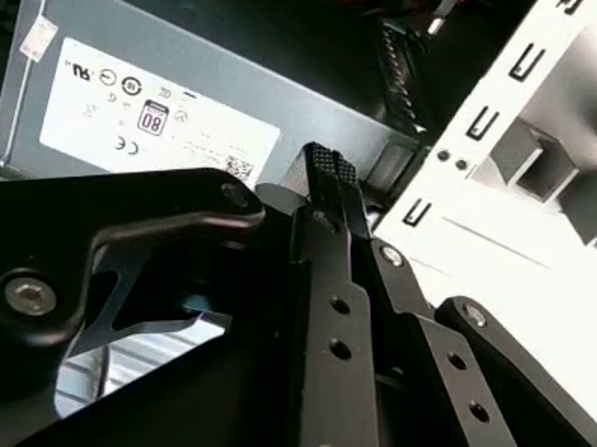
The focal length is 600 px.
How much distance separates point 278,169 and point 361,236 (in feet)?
0.30

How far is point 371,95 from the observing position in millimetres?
222

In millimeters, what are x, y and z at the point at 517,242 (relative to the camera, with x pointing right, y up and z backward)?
(154, -13, -423)

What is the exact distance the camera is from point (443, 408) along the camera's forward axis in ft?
0.28

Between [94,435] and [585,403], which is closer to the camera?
[94,435]

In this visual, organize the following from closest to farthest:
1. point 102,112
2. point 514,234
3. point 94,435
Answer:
point 94,435 → point 102,112 → point 514,234

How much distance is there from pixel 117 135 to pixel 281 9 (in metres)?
0.10

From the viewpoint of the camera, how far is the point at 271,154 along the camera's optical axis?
0.698 feet

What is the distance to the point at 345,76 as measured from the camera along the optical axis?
0.23 meters

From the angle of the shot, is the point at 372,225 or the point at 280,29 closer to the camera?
the point at 372,225

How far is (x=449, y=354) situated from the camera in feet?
0.32

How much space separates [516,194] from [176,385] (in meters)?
0.36

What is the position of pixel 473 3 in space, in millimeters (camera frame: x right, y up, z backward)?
(53, 67, -183)

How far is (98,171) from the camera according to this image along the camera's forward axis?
219 millimetres

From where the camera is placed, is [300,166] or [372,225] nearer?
[300,166]

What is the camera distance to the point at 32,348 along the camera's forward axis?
0.220 ft

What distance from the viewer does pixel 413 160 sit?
0.693ft

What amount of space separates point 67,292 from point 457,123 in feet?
0.47

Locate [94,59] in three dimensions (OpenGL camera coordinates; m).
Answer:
(-0.067, 0.054, -0.195)

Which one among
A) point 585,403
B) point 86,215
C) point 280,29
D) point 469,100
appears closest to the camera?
point 86,215

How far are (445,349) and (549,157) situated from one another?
296 millimetres

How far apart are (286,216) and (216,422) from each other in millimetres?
62

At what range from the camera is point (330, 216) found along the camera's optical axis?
129mm
